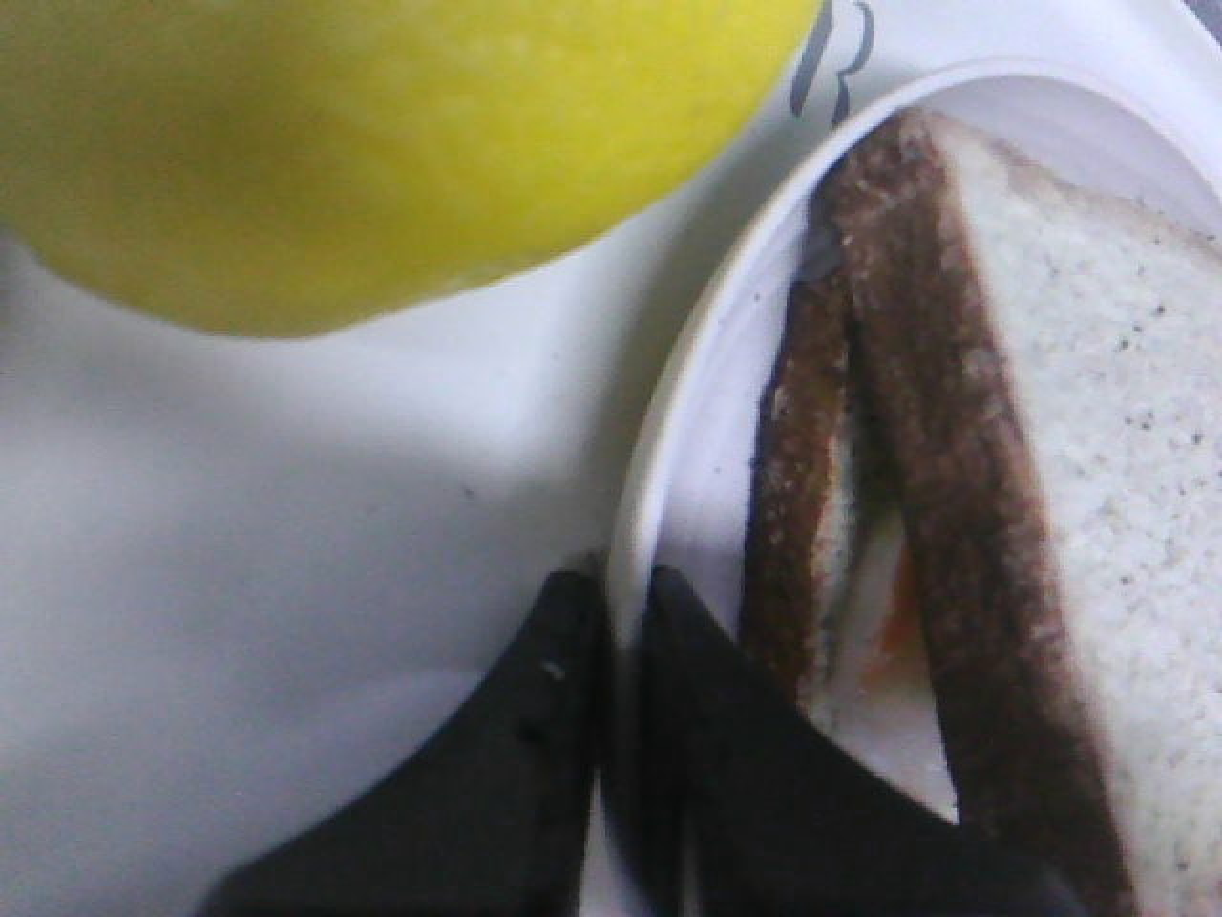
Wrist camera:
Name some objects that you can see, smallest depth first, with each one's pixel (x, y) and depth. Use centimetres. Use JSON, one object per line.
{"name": "yellow lemon", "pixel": [252, 167], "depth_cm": 6.3}
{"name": "bread sandwich", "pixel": [988, 476], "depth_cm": 12.3}
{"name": "white bowl", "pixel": [684, 505], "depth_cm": 14.1}

